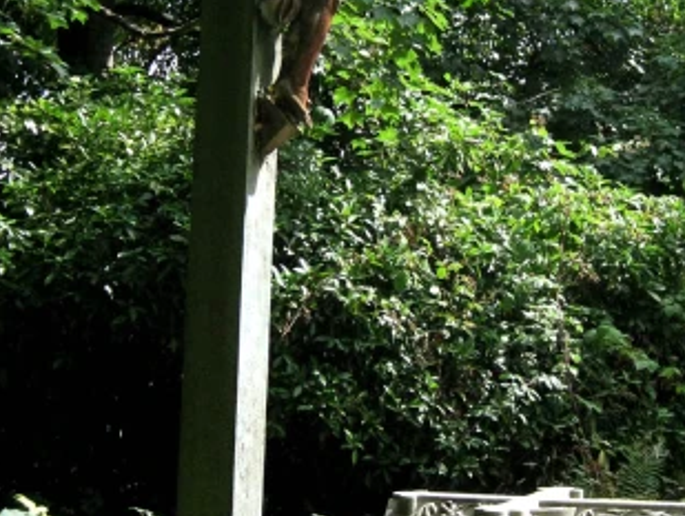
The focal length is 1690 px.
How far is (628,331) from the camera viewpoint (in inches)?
503

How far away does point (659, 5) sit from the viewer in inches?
898

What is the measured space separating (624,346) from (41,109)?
435cm

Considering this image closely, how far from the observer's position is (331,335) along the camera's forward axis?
1064 cm

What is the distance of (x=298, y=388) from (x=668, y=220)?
4.27 m

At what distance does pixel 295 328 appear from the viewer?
10690 millimetres

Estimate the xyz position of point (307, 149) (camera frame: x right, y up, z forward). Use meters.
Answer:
(-0.23, 0.71, 11.11)

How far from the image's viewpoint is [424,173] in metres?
11.7

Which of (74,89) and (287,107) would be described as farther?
(74,89)

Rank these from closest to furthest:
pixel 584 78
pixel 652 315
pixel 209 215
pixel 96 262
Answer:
pixel 209 215 → pixel 96 262 → pixel 652 315 → pixel 584 78

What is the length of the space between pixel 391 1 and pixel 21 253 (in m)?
3.18

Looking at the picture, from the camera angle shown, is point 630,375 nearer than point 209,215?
No

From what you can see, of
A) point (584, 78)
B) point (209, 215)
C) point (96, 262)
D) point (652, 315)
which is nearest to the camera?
point (209, 215)

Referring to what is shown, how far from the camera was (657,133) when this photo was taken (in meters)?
19.9

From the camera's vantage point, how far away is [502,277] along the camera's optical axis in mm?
11419

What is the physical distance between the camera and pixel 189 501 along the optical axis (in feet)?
21.9

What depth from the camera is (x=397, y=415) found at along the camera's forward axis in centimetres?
1058

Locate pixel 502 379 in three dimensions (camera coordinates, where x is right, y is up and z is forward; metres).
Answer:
(1.04, -0.80, 11.01)

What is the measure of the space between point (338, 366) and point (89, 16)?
16.3 feet

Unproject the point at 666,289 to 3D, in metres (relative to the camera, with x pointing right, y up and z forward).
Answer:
(2.55, -0.25, 13.16)

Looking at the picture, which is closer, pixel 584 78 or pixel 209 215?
pixel 209 215

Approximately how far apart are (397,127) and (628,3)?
1098 cm

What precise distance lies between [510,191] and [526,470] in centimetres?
220
